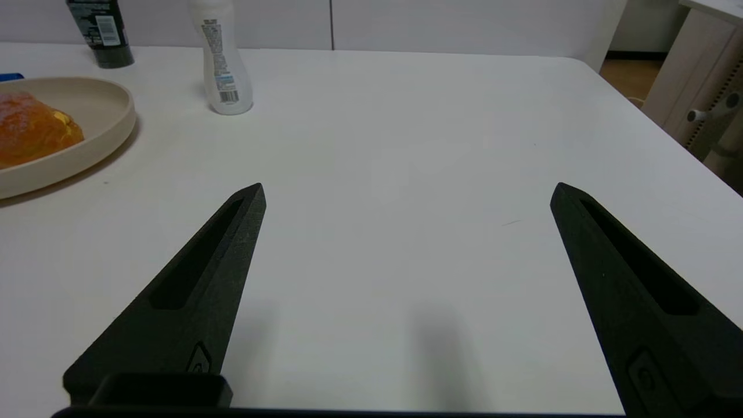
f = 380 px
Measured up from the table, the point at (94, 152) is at 2.0cm.
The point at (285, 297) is 0.0cm above the table.
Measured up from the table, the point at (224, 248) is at 12.3cm.
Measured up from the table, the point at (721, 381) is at 12.9cm.
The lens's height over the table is 19.1cm.
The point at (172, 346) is 12.7cm above the table.
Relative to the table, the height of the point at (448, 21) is 4.7cm.
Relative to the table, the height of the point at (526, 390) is 0.0cm.
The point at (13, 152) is 2.7cm above the table.
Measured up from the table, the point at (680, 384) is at 12.4cm.
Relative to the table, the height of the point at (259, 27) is 3.1cm.
